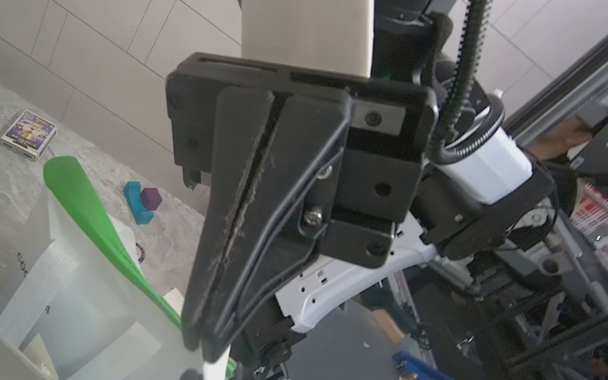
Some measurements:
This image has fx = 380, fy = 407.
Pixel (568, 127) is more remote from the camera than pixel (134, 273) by 47.4 cm.
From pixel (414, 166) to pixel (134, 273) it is 18.9 cm.
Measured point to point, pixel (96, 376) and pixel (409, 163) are 28.1 cm apart.
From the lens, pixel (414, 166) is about 16.4 cm away.
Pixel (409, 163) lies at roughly 16.4 cm from the camera.
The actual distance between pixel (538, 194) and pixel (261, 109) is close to 37.7 cm.
